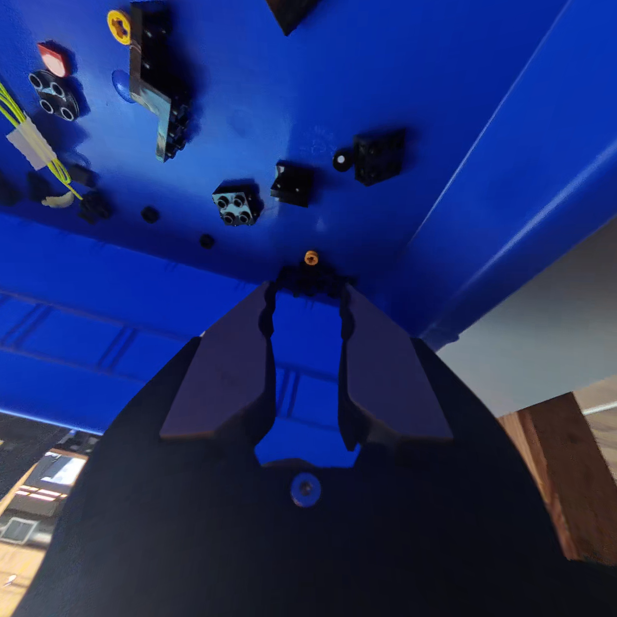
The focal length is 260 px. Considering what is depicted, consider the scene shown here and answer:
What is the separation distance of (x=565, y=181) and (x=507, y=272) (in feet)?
0.08

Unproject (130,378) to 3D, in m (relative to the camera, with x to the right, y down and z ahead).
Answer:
(-0.089, 0.035, 0.130)

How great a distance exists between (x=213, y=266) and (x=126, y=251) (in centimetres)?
5.7

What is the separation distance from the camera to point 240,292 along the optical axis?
0.550 ft

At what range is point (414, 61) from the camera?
0.261 feet

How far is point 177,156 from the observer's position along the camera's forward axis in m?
0.12

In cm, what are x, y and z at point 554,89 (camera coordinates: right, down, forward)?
(6.5, -5.8, 6.8)

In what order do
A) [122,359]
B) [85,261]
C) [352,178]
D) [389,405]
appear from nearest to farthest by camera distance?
1. [389,405]
2. [352,178]
3. [122,359]
4. [85,261]

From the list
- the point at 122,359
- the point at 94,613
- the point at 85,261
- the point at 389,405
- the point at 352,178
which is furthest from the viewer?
the point at 85,261

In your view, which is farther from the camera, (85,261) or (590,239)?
(85,261)

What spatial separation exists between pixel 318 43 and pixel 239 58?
26 millimetres

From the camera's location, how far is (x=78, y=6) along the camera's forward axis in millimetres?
83

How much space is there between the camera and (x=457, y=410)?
0.07 meters

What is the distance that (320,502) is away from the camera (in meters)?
0.05

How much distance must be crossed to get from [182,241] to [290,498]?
148mm

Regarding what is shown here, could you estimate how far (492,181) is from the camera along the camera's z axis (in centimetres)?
8.3

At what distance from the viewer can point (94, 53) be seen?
9.1cm

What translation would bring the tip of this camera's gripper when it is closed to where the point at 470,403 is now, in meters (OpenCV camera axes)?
(0.044, 0.041, -0.082)

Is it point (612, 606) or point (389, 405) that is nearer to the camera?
point (389, 405)

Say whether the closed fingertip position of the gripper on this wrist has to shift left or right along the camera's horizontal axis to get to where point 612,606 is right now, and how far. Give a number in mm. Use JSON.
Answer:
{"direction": "right", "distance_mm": 149}

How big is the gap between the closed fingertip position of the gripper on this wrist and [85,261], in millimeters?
137

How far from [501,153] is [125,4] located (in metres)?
0.13

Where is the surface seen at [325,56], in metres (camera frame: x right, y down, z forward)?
(0.005, -0.080, 0.082)

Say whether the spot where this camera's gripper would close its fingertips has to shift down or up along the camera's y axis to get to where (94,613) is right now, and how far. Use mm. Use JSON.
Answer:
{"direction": "down", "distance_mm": 58}

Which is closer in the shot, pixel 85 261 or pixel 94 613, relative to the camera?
pixel 94 613

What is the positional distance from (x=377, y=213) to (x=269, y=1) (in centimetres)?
7.6

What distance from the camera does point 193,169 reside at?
118 mm
